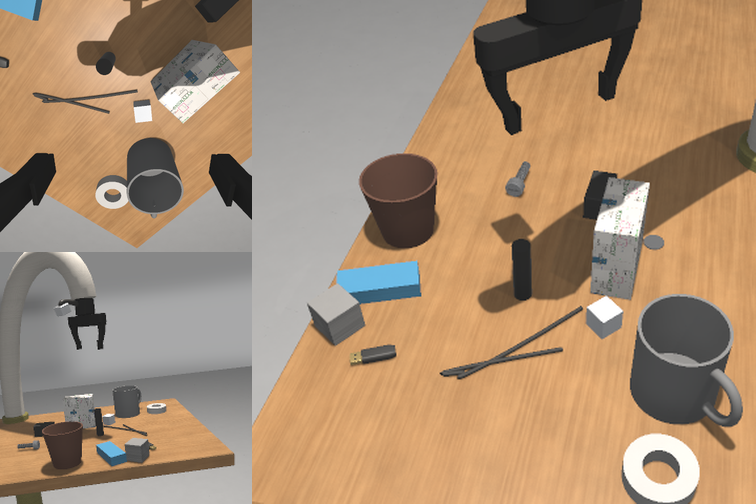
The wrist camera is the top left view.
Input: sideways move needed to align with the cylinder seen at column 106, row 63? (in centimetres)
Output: left by 3.2cm
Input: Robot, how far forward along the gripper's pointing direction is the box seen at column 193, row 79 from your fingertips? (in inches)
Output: 5.7in
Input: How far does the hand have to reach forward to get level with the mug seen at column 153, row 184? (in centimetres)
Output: 21.3cm
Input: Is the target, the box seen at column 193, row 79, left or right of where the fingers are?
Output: right
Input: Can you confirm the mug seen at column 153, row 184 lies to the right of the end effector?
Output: yes
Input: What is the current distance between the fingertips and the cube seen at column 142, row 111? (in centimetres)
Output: 21.9cm
